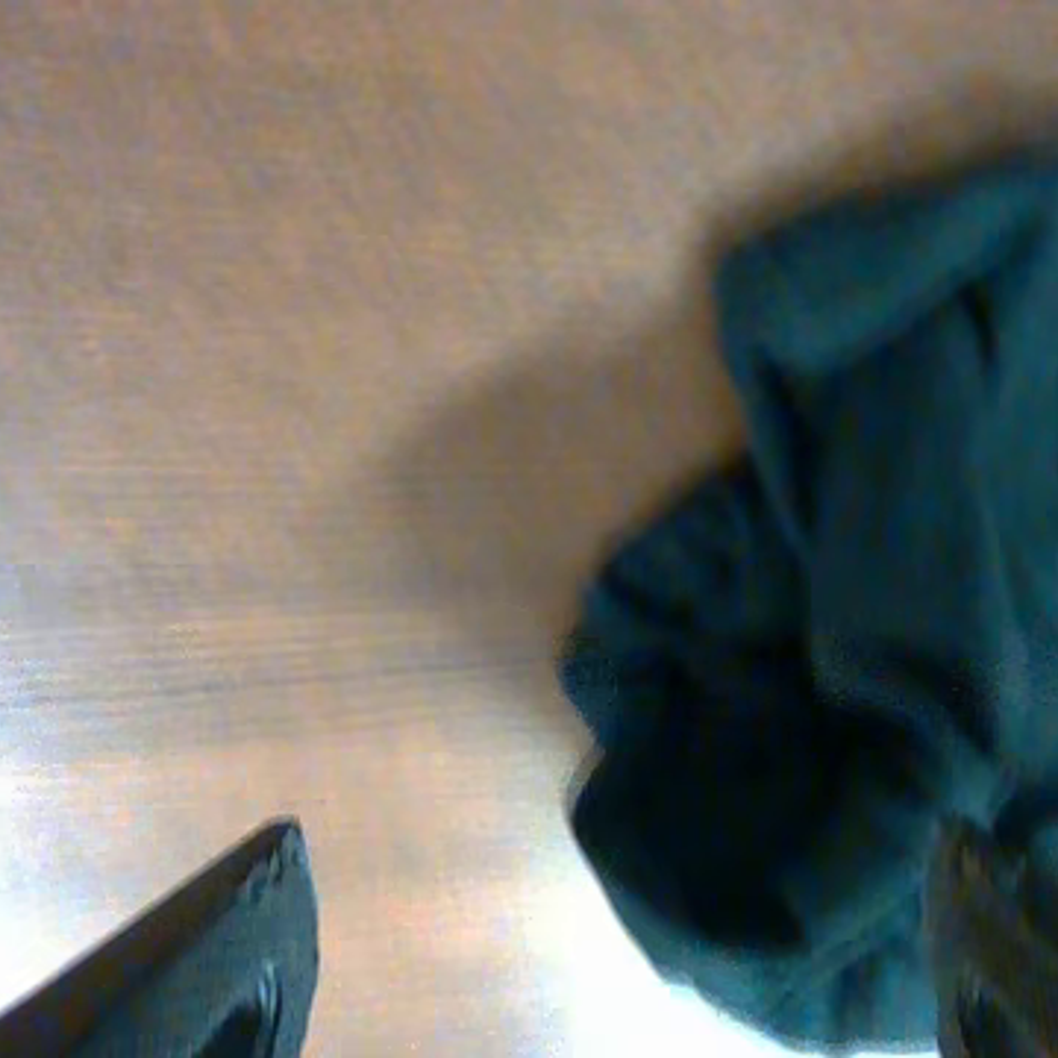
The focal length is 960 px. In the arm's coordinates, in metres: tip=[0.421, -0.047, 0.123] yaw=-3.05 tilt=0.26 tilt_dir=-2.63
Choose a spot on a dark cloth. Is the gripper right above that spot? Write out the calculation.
Dark cloth: at (965, 592)
Going straight down, the gripper lands at: (482, 483)
Error right in the image ≈ 0.091 m
Error up in the image ≈ -0.012 m
Image right, in the arm's axes = (cos(yaw), sin(yaw)) = (cos(-3.05), sin(-3.05)) = (-0.996, -0.091)
Image up, in the arm's axes = (-sin(yaw), cos(yaw)) = (0.091, -0.996)
Move = error right × image right + error up × image up = 0.091 × (-0.996, -0.091) + (-0.012) × (0.091, -0.996) = (-0.092, 0.004) m
Target = tip + move = (0.421, -0.047) + (-0.092, 0.004) = (0.329, -0.043) m
Length of the move = √((-0.092)² + 0.004²) = 0.092 m
Lined up (within 0.02 m)? 0.092 ≥ 0.02, so no
